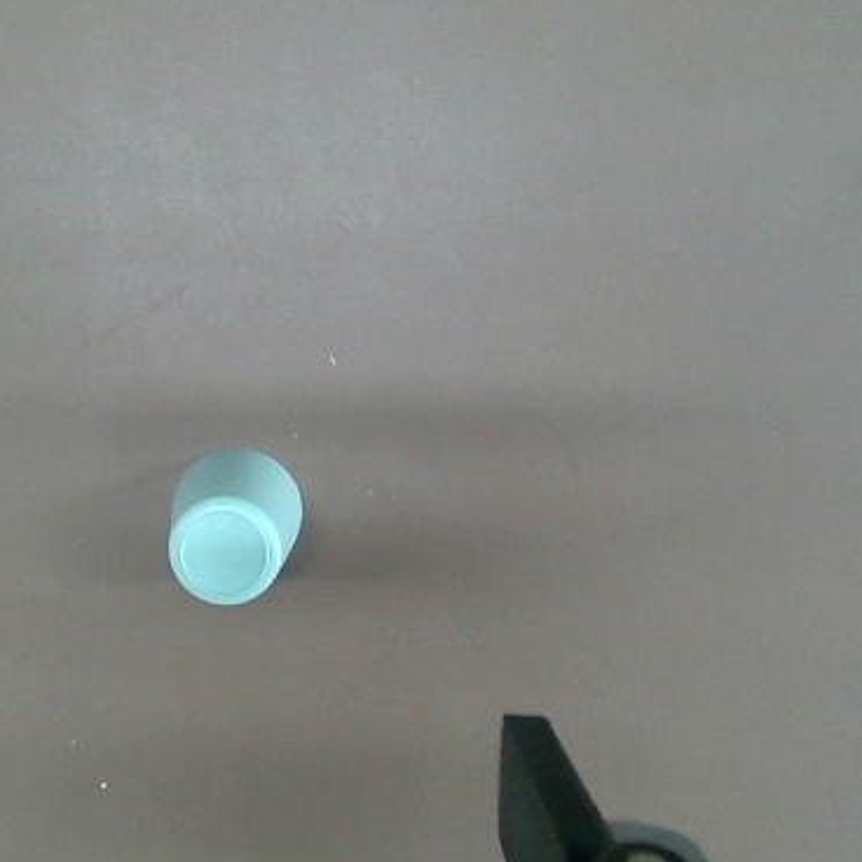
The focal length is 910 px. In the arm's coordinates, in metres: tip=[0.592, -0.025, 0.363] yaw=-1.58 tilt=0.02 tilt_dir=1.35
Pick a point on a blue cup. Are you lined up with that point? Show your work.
Blue cup: at (237, 507)
Where the gripper would land: (289, 438)
Offset right in the picture: about -0.024 m
Offset up in the picture: about -0.021 m
Picture right, in the arm's axes = (cos(yaw), sin(yaw)) = (cos(-1.58), sin(-1.58)) = (-0.009, -1.000)
Picture up, in the arm's axes = (-sin(yaw), cos(yaw)) = (1.000, -0.009)
Move = offset right * picture right + offset up * picture up = -0.024 * (-0.009, -1.000) + (-0.021) * (1.000, -0.009) = (-0.021, 0.024) m
New position = tip + move = (0.592, -0.025) + (-0.021, 0.024) = (0.571, -0.001) m
Length of the move = sqrt((-0.021)^2 + 0.024^2) = 0.032 m
Lined up (within 0.02 m)? 0.032 >= 0.02, so no
